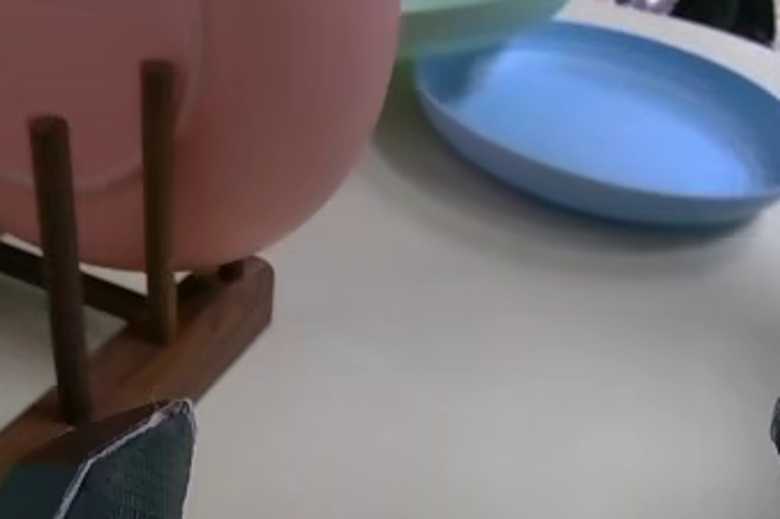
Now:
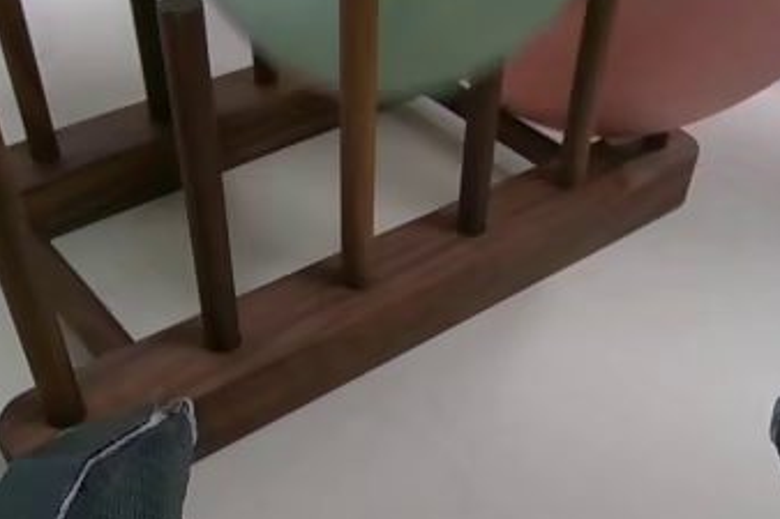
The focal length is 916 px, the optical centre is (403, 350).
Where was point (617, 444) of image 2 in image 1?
out of view
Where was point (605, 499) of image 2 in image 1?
out of view
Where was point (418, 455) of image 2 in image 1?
out of view
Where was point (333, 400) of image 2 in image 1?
out of view
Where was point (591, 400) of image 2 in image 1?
out of view
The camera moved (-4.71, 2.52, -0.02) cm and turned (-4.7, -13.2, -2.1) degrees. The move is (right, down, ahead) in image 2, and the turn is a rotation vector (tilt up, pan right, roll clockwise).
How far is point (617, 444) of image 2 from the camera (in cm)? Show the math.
Same point in image 1: out of view, so can't triangulate
Depth by eye ≈ 21.8 cm
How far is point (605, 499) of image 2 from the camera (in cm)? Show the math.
Same point in image 1: out of view, so can't triangulate
Depth by eye ≈ 20.6 cm
